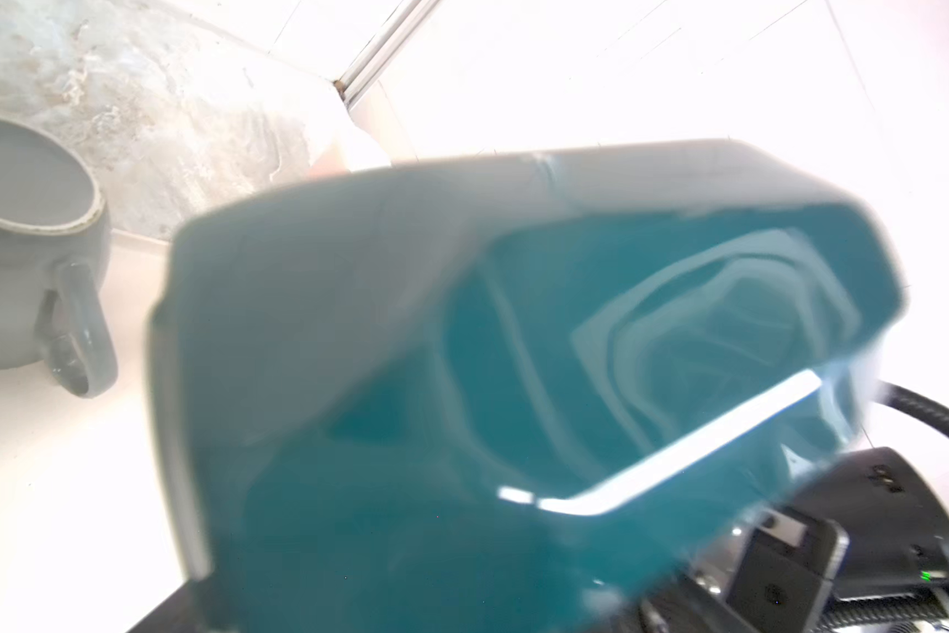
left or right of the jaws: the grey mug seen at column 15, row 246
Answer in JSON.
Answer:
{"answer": "left"}
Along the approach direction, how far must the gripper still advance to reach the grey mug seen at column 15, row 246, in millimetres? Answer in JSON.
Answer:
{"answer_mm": 86}
